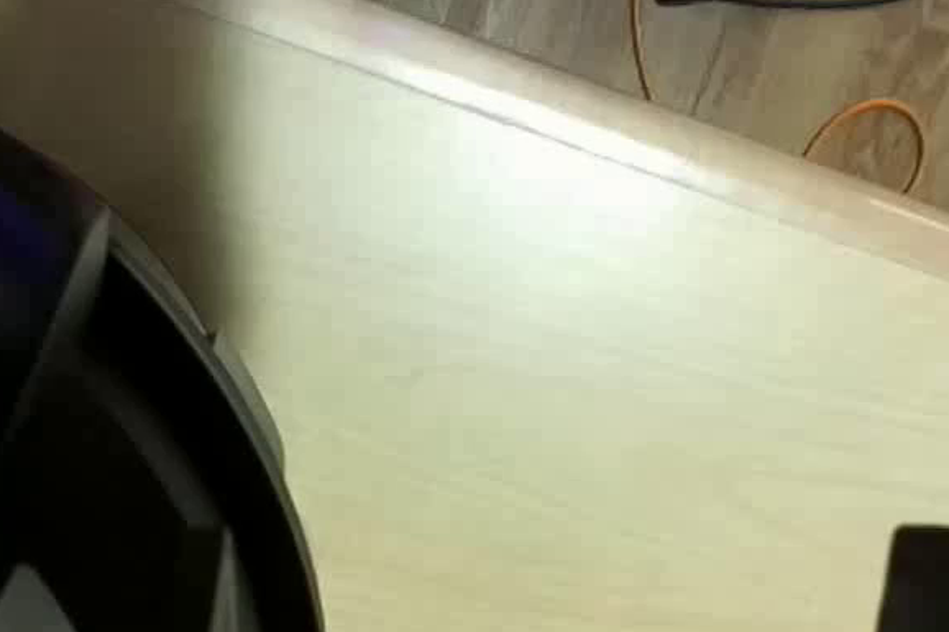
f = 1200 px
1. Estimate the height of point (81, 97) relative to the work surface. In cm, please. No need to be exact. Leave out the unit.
0
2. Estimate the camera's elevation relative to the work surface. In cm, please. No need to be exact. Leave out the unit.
46
